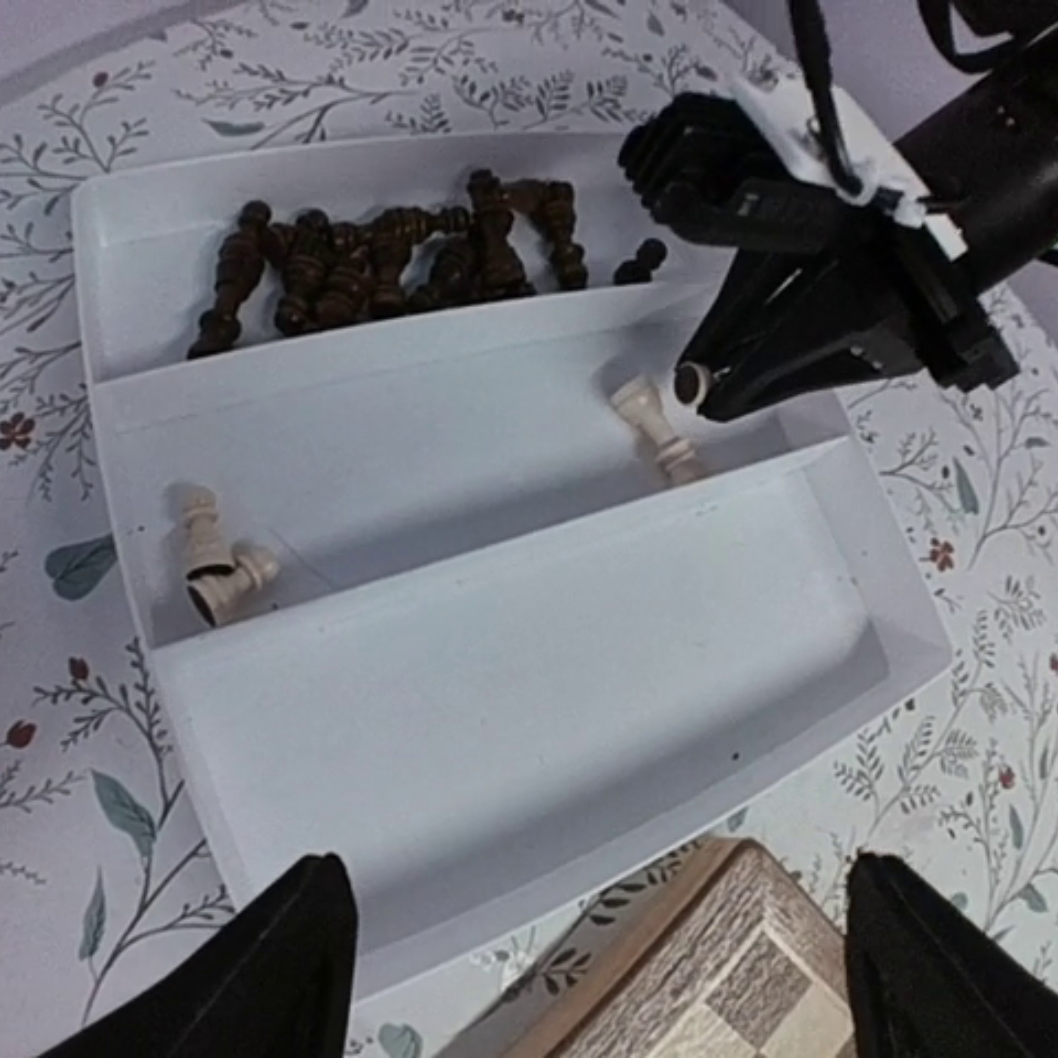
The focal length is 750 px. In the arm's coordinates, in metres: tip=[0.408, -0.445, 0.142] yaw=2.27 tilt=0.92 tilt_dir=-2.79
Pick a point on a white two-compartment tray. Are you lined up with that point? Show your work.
White two-compartment tray: pixel (523, 662)
Going straight down, the gripper lands at: (420, 851)
Offset right in the picture ≈ 0.032 m
Offset up in the picture ≈ 0.062 m
Picture right, in the arm's axes = (cos(yaw), sin(yaw)) = (cos(2.27), sin(2.27)) = (-0.644, 0.765)
Picture up, in the arm's axes = (-sin(yaw), cos(yaw)) = (-0.765, -0.644)
Move = offset right · picture right + offset up · picture up = 0.032 · (-0.644, 0.765) + 0.062 · (-0.765, -0.644) = (-0.068, -0.015) m
Goal = tip + move = (0.408, -0.445) + (-0.068, -0.015) = (0.340, -0.460) m
Length of the move = √((-0.068)² + (-0.015)²) = 0.070 m
Lined up (within 0.02 m)? 0.070 ≥ 0.02, so no
